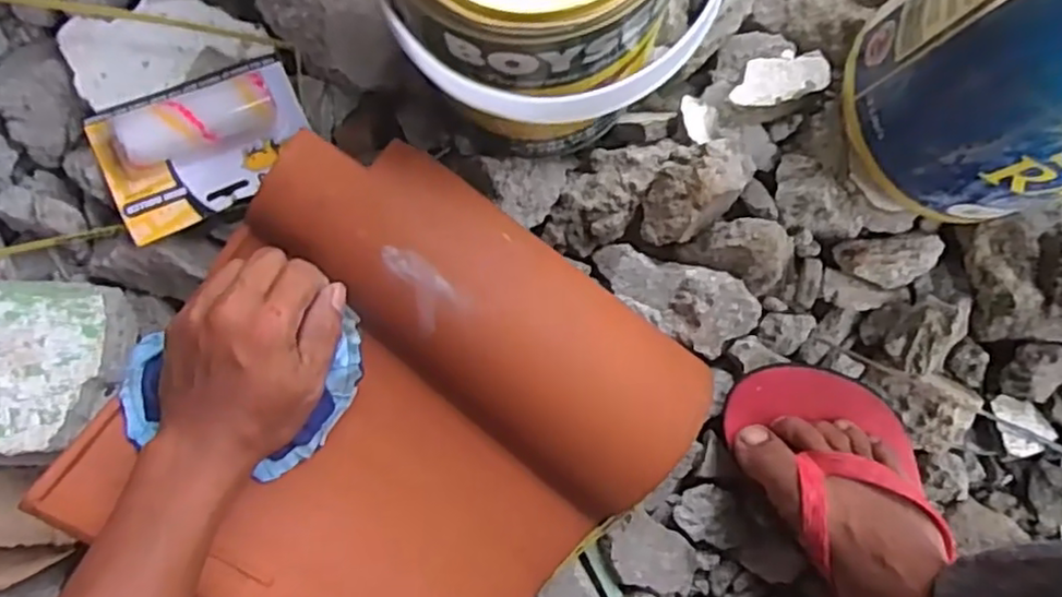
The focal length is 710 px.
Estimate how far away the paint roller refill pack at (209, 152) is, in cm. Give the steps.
Edges: (106, 186), (300, 105)
Actual size ~ 14.5 cm
Apparent size = sqrt((300 - 106)**2 + (186 - 105)**2) = 210 px
Distance from the camera = focal length * actual size / apparent size = 710 * 14.5 / 210 = 49.0 cm
